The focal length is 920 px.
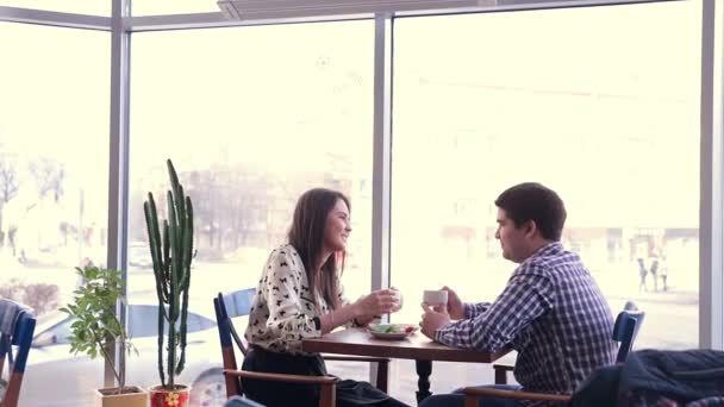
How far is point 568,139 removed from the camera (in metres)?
4.09

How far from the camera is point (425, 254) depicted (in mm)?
4293

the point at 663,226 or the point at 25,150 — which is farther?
the point at 25,150

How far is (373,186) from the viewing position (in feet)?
14.1

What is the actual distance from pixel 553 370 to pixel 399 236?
5.81 ft

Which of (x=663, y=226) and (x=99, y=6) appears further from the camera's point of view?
(x=99, y=6)

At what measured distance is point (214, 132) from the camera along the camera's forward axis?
184 inches

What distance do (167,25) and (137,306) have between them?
1.45m

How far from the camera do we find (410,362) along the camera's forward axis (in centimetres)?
432

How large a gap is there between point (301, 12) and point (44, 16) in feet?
4.35

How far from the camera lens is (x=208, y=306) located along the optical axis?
4660 mm

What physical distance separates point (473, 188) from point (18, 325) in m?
2.17

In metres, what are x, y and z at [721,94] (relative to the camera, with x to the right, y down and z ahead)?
(1.48, -0.45, 3.79)

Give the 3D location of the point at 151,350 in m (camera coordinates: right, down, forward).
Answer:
(-1.08, 0.76, 4.74)

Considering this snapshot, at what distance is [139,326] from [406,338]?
7.08ft

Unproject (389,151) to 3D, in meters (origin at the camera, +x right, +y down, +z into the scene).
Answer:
(0.13, -0.24, 4.34)

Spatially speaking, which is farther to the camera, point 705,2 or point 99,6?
point 99,6

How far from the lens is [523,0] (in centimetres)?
407

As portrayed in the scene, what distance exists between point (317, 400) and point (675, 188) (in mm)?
1879

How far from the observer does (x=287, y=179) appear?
14.9 feet

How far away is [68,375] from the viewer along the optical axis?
185 inches
